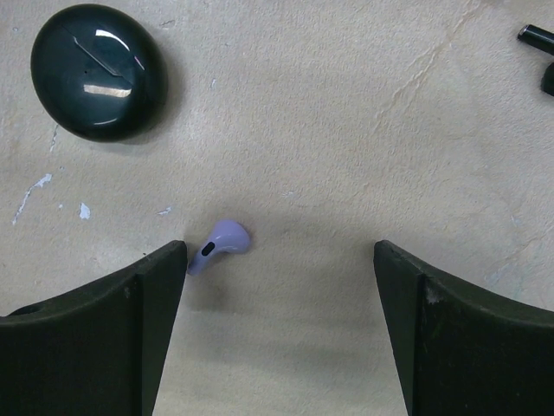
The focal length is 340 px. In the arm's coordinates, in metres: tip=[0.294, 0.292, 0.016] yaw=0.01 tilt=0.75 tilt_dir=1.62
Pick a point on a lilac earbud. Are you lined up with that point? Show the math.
Lilac earbud: pixel (228, 237)
Going straight down, the gripper lands at: (280, 246)
Offset right in the image ~ -0.022 m
Offset up in the image ~ 0.005 m
Image right, in the arm's axes = (cos(yaw), sin(yaw)) = (cos(0.01), sin(0.01)) = (1.000, 0.010)
Image up, in the arm's axes = (-sin(yaw), cos(yaw)) = (-0.010, 1.000)
Move = offset right * image right + offset up * image up = -0.022 * (1.000, 0.010) + 0.005 * (-0.010, 1.000) = (-0.022, 0.005) m
Target = tip + move = (0.294, 0.292) + (-0.022, 0.005) = (0.272, 0.297) m
Distance to move = sqrt((-0.022)**2 + 0.005**2) = 0.023 m
Lined up (within 0.02 m)? 0.023 >= 0.02, so no
